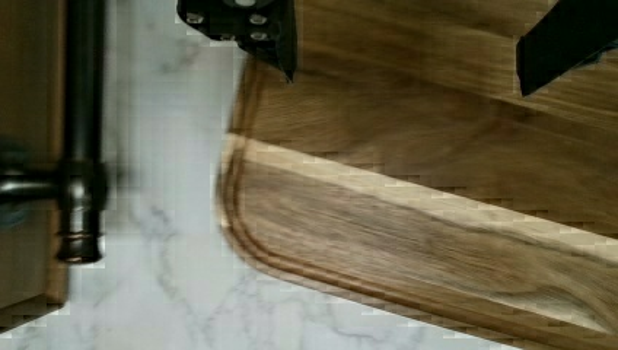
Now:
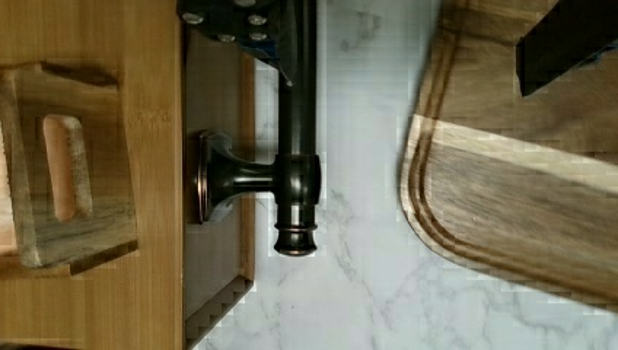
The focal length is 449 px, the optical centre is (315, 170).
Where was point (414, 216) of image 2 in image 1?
[228, 229]
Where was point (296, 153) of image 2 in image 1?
[79, 159]
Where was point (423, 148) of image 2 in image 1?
[236, 164]
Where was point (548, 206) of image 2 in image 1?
[349, 217]
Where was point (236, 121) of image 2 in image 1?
[47, 137]
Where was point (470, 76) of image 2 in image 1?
[277, 99]
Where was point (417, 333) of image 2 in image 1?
[237, 349]
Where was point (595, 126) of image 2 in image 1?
[385, 144]
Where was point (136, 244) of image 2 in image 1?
out of view
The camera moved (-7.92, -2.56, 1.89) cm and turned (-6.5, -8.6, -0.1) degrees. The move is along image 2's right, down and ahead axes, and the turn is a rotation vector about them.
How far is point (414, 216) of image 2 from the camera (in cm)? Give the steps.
Match in image 1: (228, 229)
Lens distortion: small
Corrected for the turn = (228, 229) rotated by (6.5, 8.6, 0.1) degrees = (297, 177)
Disparity in x = 297 − 414 = -117 px
Pixels from centre = 297 − 315 = -18 px
Depth = (focal length × move right − pixels from centre × move ahead) / disparity = (449 × (-7.92) − (-18) × 1.89) / (-117) = (-3556.08 − (-34.02)) / (-117) = -3522.06 / (-117) = 30.1 cm
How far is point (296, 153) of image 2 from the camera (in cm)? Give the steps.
Match in image 1: (79, 159)
Lens distortion: small
Corrected for the turn = (79, 159) rotated by (6.5, 8.6, 0.1) degrees = (158, 110)
Disparity in x = 158 − 296 = -138 px
Pixels from centre = 158 − 315 = -157 px
Depth = (focal length × move right − pixels from centre × move ahead) / disparity = (449 × (-7.92) − (-157) × 1.89) / (-138) = (-3556.08 − (-296.73)) / (-138) = -3259.35 / (-138) = 23.6 cm
